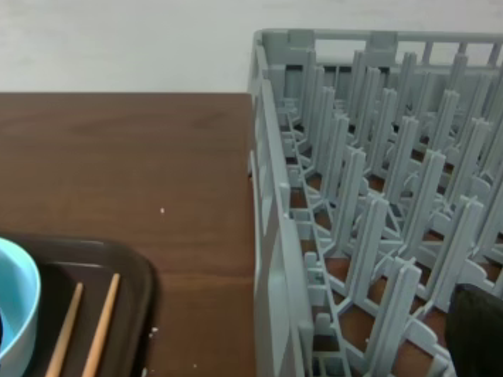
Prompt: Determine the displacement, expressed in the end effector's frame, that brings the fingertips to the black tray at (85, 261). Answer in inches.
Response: Move 3.7 inches left, 5.5 inches down and 8.0 inches forward.

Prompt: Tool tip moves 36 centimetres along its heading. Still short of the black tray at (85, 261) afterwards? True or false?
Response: false

